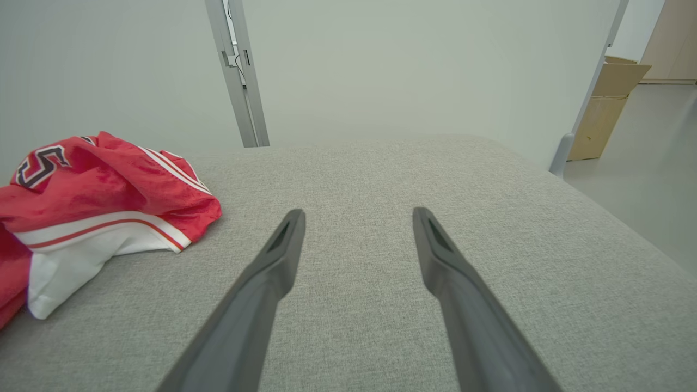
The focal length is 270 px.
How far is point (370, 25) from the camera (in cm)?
66.1
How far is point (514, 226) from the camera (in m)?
0.284
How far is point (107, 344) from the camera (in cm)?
18.7
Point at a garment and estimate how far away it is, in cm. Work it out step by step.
Position in the image: (105, 197)
Edge pixels: (50, 145), (107, 259)
Apparent size = sqrt((107 - 50)^2 + (259 - 145)^2) = 127 px
Physical size ≈ 11.1 cm
Distance from the camera = focal length * physical size / apparent size = 270 * 11.1 / 127 = 23.6 cm
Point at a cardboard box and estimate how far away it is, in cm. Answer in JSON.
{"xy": [623, 72], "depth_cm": 112.4}
